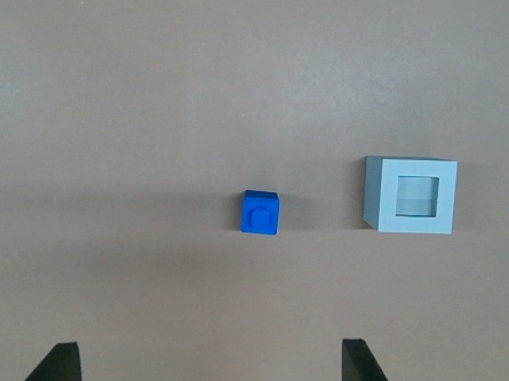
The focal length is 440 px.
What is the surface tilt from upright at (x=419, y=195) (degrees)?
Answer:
87
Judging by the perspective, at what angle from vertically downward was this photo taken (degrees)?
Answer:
8
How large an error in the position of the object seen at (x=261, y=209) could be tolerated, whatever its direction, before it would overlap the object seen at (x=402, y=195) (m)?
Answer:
0.115
